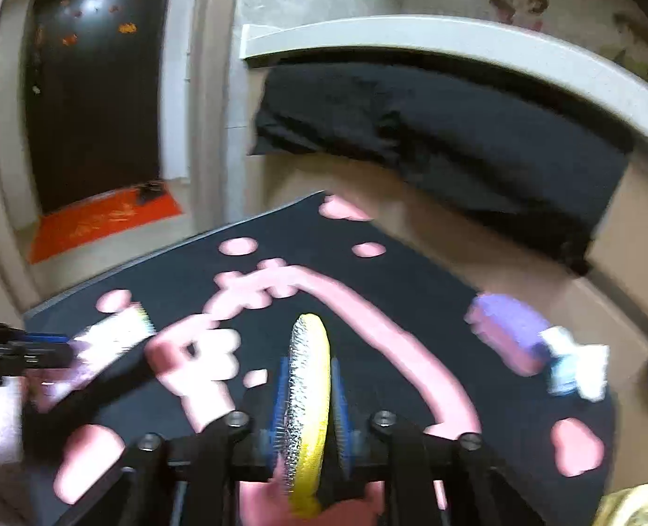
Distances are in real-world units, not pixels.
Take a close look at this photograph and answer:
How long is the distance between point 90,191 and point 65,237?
51.7 centimetres

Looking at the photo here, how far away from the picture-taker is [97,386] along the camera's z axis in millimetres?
177

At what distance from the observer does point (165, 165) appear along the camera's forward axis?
1740 mm

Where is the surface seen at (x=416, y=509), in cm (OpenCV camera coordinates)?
(2.1, 5.1, 4.2)

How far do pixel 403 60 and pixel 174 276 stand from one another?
1.365ft

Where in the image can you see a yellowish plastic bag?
(634, 520)

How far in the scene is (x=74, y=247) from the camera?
108.5 centimetres

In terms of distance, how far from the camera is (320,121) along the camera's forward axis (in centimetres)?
44.6

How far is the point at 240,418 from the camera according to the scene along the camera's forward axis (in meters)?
0.073

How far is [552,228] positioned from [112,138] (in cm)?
217.2

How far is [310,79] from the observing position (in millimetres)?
442

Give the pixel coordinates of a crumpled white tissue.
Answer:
[576, 363]

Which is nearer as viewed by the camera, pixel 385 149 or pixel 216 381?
pixel 216 381

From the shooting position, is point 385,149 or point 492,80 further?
point 385,149

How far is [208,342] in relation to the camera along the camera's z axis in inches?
9.41

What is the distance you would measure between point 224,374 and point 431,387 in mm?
177

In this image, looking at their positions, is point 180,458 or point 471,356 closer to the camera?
point 180,458

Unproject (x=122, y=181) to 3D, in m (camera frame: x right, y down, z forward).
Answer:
(-1.389, -0.609, 1.606)

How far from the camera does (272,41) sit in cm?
48.7
